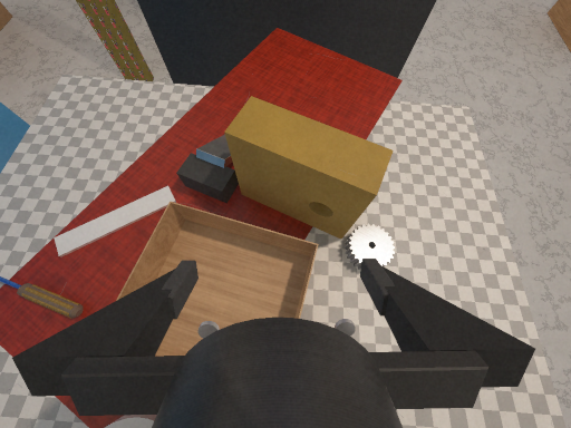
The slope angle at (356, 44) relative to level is 90°.
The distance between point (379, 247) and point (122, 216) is 32.6 centimeters.
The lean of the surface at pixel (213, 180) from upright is 89°.
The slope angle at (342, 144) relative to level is 0°.
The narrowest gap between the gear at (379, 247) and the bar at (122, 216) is 23.1 centimeters.
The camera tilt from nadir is 23°.
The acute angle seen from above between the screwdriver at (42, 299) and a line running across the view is 20°.
